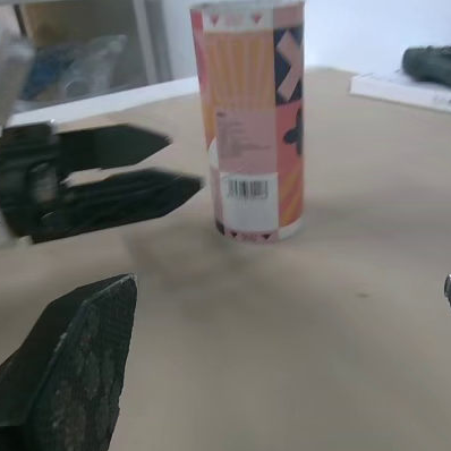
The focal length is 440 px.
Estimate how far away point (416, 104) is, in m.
0.58
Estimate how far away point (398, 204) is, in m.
0.33
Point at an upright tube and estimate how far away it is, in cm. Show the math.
Pixel: (249, 113)
Edges: (204, 120), (303, 120)
Size in the image = 303 − 204 = 99 px
Physical size ≈ 6.2 cm
Depth = focal length × physical size / size in the image = 440 × 6.2 / 99 = 27.6 cm
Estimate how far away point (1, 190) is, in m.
0.22
